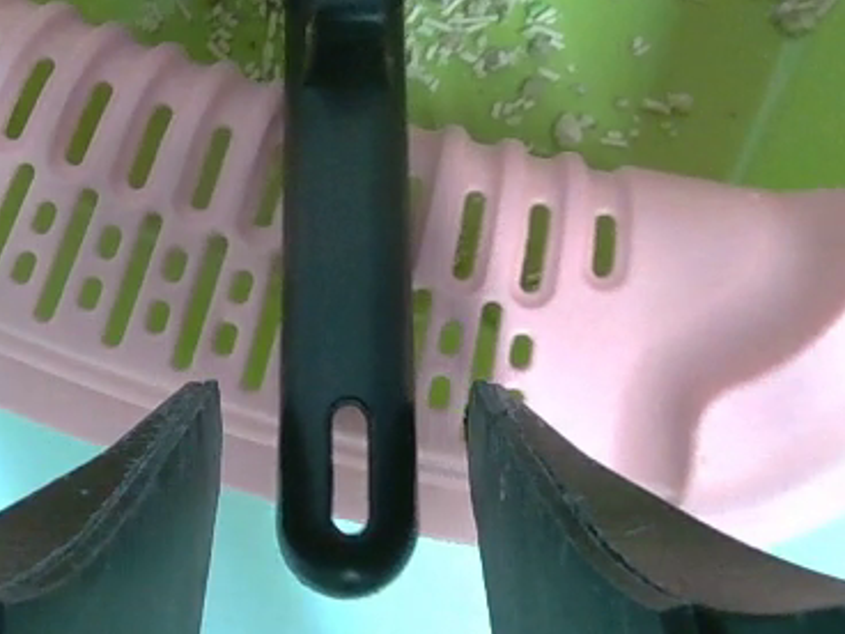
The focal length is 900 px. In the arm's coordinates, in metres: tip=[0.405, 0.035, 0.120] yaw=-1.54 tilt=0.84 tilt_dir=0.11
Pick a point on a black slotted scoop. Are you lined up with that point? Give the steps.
Black slotted scoop: at (345, 322)
Spot straight below the gripper: (342, 406)
Gap right in the image ≈ 0.001 m
Gap up in the image ≈ 0.014 m
Image right, in the arm's axes = (cos(yaw), sin(yaw)) = (cos(-1.54), sin(-1.54)) = (0.031, -1.000)
Image up, in the arm's axes = (-sin(yaw), cos(yaw)) = (1.000, 0.031)
Move = gap right · image right + gap up · image up = 0.001 · (0.031, -1.000) + 0.014 · (1.000, 0.031) = (0.014, -0.001) m
Target = tip + move = (0.405, 0.035) + (0.014, -0.001) = (0.419, 0.034) m
Distance to move = √(0.014² + (-0.001)²) = 0.014 m
Lined up (within 0.02 m)? 0.014 < 0.02, so yes
